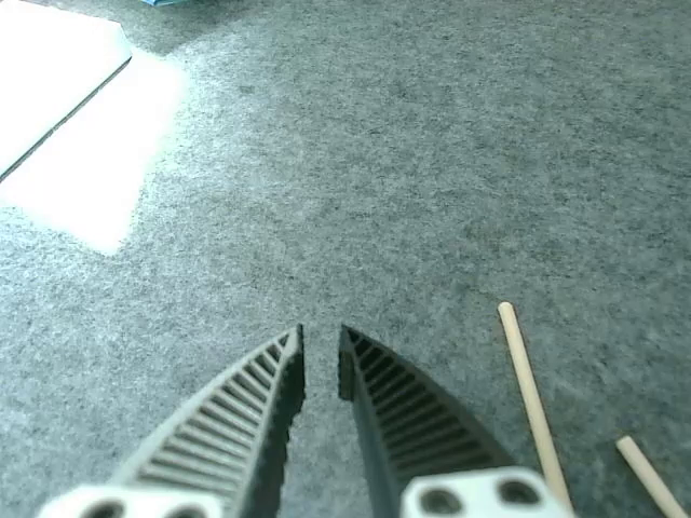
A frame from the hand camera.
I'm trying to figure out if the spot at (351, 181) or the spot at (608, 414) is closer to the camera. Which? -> the spot at (608, 414)
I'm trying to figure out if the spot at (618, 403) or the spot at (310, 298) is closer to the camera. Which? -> the spot at (618, 403)
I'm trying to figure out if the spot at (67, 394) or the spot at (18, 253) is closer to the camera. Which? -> the spot at (67, 394)
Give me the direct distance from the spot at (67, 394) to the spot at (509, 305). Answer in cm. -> 18.2 cm
